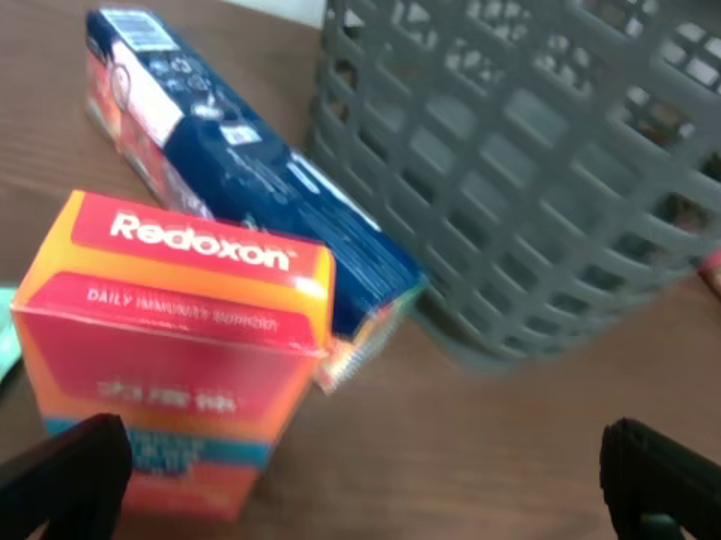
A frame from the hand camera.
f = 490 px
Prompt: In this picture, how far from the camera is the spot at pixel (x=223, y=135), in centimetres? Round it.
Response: The camera is 27 cm from the spot at pixel (x=223, y=135).

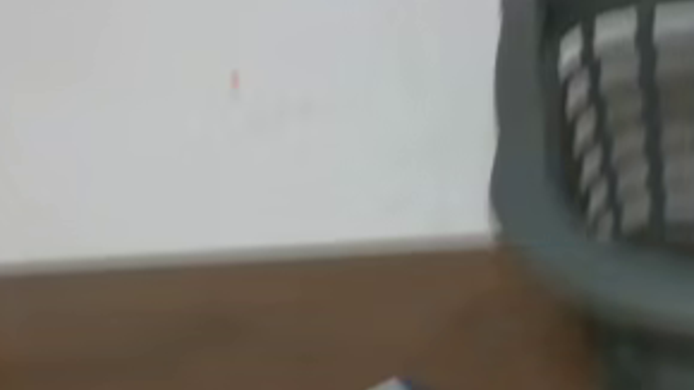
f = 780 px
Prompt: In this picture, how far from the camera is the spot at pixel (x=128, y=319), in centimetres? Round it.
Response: The camera is 69 cm from the spot at pixel (x=128, y=319).

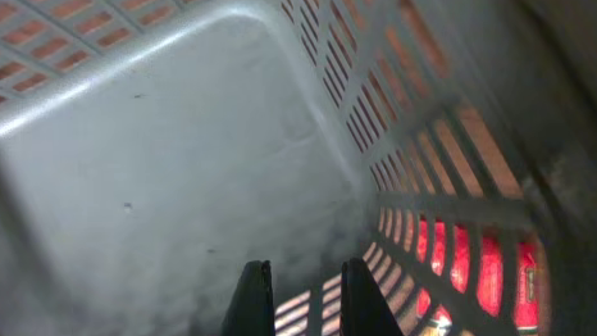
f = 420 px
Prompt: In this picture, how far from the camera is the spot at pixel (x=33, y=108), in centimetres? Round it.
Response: The camera is 35 cm from the spot at pixel (x=33, y=108).

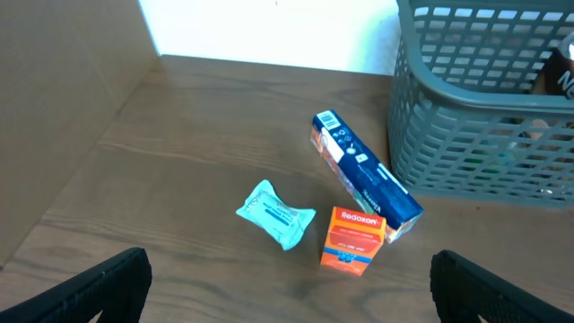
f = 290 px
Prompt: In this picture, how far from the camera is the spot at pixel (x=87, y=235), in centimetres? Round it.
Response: The camera is 52 cm from the spot at pixel (x=87, y=235).

